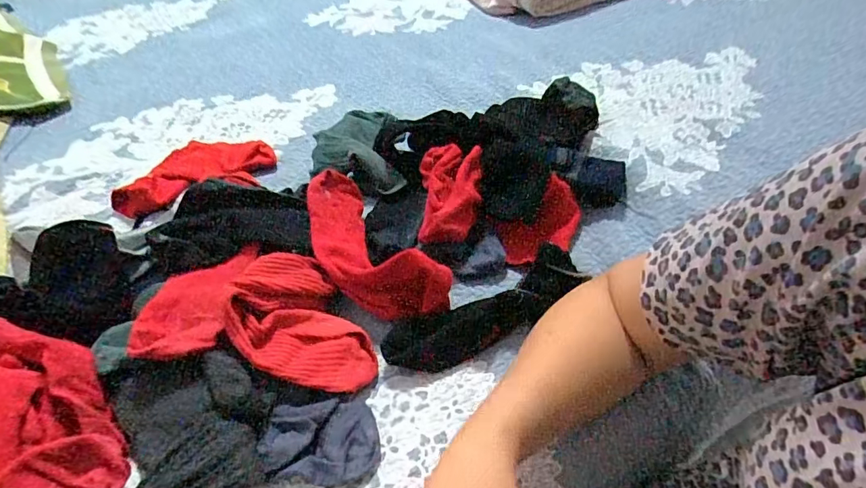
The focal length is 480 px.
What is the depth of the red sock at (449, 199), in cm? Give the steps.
Edge pixels: (452, 143), (449, 242)
Real size ~ 9.9 cm
Apparent size = sqrt((452 - 449)**2 + (242 - 143)**2) = 99 px
Depth = focal length * real size / apparent size = 480 * 9.9 / 99 = 48.0 cm
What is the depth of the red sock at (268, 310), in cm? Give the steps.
Edge pixels: (131, 326), (378, 369)
Real size ~ 20.8 cm
Apparent size = sqrt((378 - 131)**2 + (369 - 326)**2) = 251 px
Depth = focal length * real size / apparent size = 480 * 20.8 / 251 = 39.8 cm
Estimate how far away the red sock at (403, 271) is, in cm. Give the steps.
Edge pixels: (310, 181), (448, 308)
Real size ~ 17.2 cm
Apparent size = sqrt((448 - 310)**2 + (308 - 181)**2) = 188 px
Depth = focal length * real size / apparent size = 480 * 17.2 / 188 = 43.9 cm
